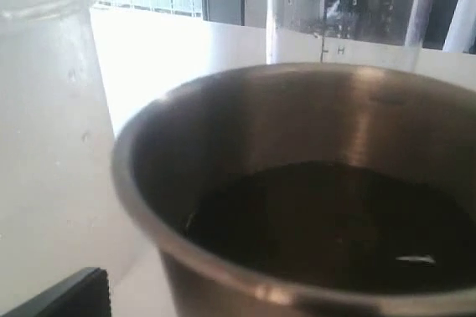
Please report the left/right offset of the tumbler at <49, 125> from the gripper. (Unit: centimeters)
7.9 left
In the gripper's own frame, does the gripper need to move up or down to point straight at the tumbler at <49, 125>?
up
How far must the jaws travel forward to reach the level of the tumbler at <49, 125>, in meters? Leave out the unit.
0.045
